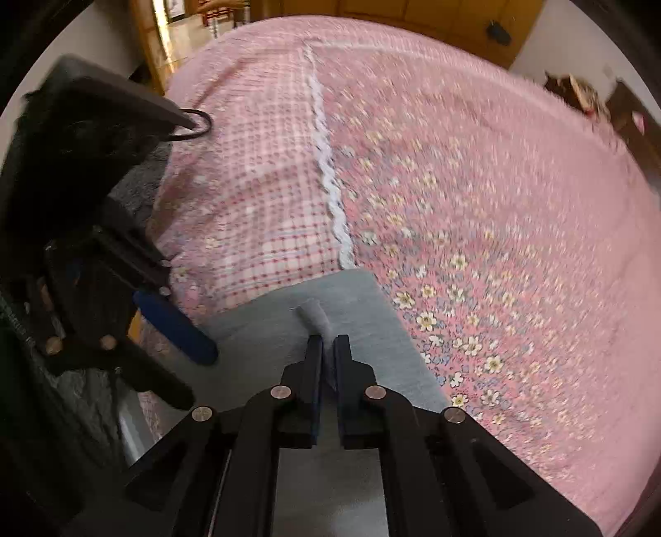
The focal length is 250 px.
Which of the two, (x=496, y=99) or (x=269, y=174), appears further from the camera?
(x=496, y=99)

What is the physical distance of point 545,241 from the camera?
0.565 feet

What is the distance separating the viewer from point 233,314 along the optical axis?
136mm

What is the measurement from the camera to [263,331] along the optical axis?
0.131 metres

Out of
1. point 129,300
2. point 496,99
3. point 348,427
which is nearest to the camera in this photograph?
point 348,427

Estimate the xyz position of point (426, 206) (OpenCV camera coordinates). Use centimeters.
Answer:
(6.9, -5.0, 16.8)

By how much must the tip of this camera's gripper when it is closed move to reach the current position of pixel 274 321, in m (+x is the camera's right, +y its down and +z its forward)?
(-0.030, -0.012, 0.003)

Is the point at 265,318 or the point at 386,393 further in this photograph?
the point at 265,318

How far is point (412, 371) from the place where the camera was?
125 millimetres

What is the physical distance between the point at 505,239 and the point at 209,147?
260 mm

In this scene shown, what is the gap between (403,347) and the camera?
12.9 centimetres

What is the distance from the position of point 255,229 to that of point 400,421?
14.2 cm

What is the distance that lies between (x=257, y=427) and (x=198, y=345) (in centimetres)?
7.8

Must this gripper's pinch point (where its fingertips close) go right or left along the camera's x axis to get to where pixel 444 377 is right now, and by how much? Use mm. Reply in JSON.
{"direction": "right", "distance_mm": 69}

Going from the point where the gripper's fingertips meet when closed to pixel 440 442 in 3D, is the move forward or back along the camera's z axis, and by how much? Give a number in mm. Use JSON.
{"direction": "back", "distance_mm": 68}

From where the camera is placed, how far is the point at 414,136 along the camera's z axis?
0.193 m

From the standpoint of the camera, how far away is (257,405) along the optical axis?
70 millimetres

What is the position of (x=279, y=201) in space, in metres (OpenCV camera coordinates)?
(-0.036, -0.053, 0.172)

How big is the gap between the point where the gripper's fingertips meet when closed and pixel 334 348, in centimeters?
1.4

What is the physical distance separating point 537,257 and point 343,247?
0.170 meters

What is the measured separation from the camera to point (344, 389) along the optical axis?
3.31 inches

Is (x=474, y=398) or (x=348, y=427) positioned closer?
(x=348, y=427)

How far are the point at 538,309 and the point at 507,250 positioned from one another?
0.180 ft

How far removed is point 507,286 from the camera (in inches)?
6.03

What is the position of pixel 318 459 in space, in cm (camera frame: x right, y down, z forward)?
(-0.6, 9.7, 11.0)

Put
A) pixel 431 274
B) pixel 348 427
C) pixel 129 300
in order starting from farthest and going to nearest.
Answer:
pixel 431 274, pixel 129 300, pixel 348 427
